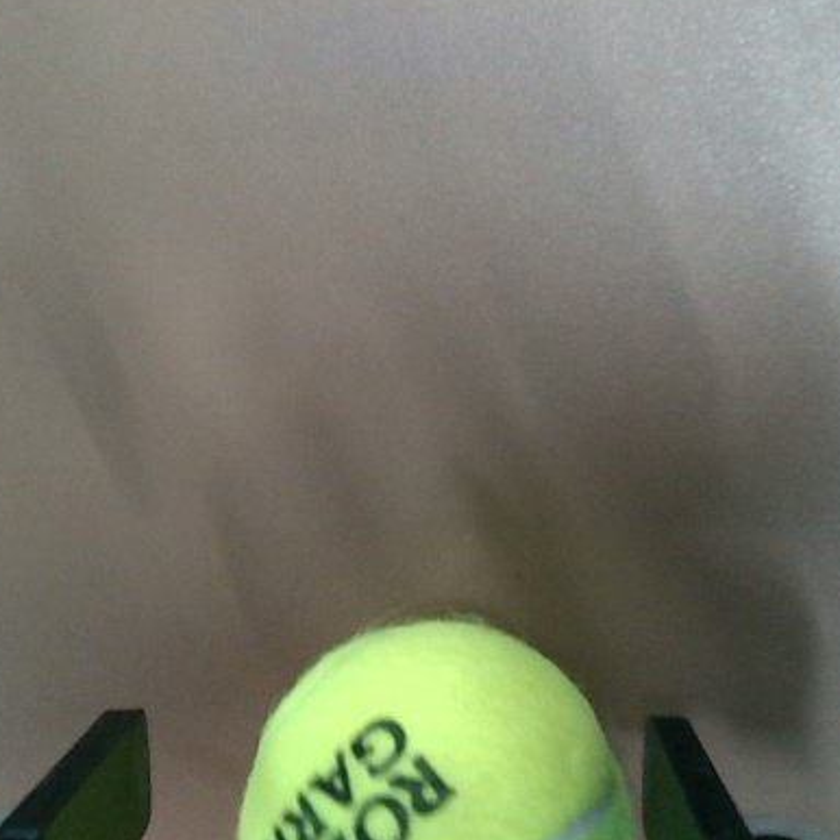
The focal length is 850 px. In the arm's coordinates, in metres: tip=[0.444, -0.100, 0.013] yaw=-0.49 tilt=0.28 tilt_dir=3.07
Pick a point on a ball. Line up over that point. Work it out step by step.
Ball: at (438, 786)
Where the gripper would land: (404, 736)
Gap right in the image ≈ 0.018 m
Gap up in the image ≈ 0.017 m (measured parallel to the ground, though from here the point appears below the landing spot)
Image right, in the arm's axes = (cos(yaw), sin(yaw)) = (cos(-0.49), sin(-0.49)) = (0.882, -0.471)
Image up, in the arm's axes = (-sin(yaw), cos(yaw)) = (0.471, 0.882)
Move = gap right * image right + gap up * image up = 0.018 * (0.882, -0.471) + 0.017 * (0.471, 0.882) = (0.024, 0.007) m
Target = tip + move = (0.444, -0.100) + (0.024, 0.007) = (0.468, -0.093) m
Distance to move = sqrt(0.024^2 + 0.007^2) = 0.025 m
Already lined up (within 0.02 m)? 0.025 >= 0.02, so no
